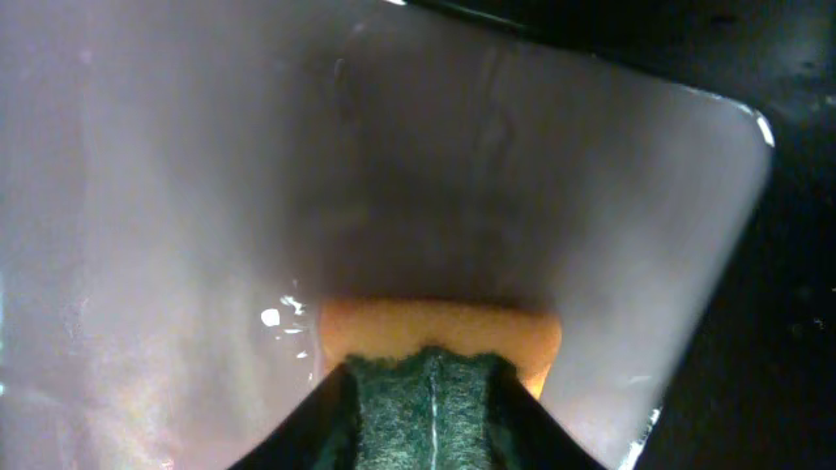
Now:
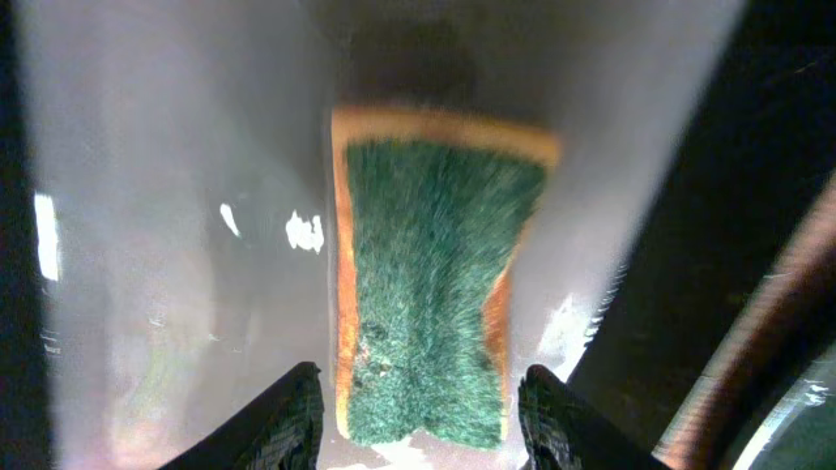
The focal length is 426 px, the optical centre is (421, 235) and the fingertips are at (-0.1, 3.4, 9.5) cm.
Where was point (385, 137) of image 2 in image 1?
[371, 359]
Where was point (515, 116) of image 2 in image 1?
[510, 303]
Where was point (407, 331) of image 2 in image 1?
out of view
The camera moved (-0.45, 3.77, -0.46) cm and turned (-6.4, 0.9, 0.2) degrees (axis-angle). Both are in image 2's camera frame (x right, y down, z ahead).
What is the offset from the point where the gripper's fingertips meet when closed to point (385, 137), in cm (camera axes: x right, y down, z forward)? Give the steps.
Same point in image 1: (371, 359)
Lens distortion: small
Corrected for the turn = (371, 359) rotated by (6.4, -0.9, -0.2) degrees = (366, 309)
Disparity in y = 309 - 137 = 172 px
Pixels from centre = 309 - 235 = 74 px
Depth = (focal length * move down - pixels from centre * move ahead) / disparity = (426 * 3.77 - 74 * (-0.46)) / 172 = (1606.02 - (-34.04)) / 172 = 1640.06 / 172 = 9.5 cm
Right of the camera = (x - centre x) * depth / focal length = (385 - 421) * 9.5 / 426 = -0.8 cm
Down from the camera = (y - centre y) * depth / focal length = (137 - 235) * 9.5 / 426 = -2.2 cm
Offset = (right, down, depth) - fingertips = (-0.8, -2.2, 9.5) - (-0.1, 3.4, 9.5) = (-0.7, -5.6, 0.0) cm
Between the fingers? no
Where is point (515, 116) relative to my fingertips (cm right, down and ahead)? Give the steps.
Same point in image 1: (510, 303)
Lens distortion: small
Corrected for the turn = (510, 303) rotated by (6.4, -0.9, -0.2) degrees = (502, 254)
Disparity in y = 254 - 116 = 138 px
Pixels from centre = 254 - 235 = 19 px
Depth = (focal length * move down - pixels from centre * move ahead) / disparity = (426 * 3.77 - 19 * (-0.46)) / 138 = (1606.02 - (-8.74)) / 138 = 1614.76 / 138 = 11.7 cm
Right of the camera = (x - centre x) * depth / focal length = (515 - 421) * 11.7 / 426 = 2.6 cm
Down from the camera = (y - centre y) * depth / focal length = (116 - 235) * 11.7 / 426 = -3.3 cm
Offset = (right, down, depth) - fingertips = (2.6, -3.3, 11.7) - (-0.1, 3.4, 9.5) = (2.7, -6.7, 2.2) cm
Between the fingers? no
